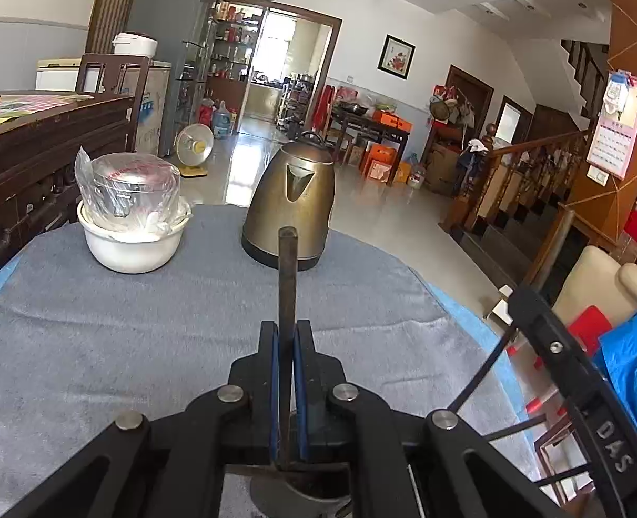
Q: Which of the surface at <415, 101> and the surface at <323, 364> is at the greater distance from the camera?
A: the surface at <415, 101>
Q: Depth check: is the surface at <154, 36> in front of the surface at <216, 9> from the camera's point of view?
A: yes
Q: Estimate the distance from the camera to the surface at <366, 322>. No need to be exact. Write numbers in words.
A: fifty-one centimetres
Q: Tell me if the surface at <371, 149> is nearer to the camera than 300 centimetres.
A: no
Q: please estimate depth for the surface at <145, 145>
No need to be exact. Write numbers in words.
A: one hundred ninety-eight centimetres
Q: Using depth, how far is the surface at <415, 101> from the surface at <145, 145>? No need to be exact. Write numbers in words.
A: three hundred eighty-eight centimetres
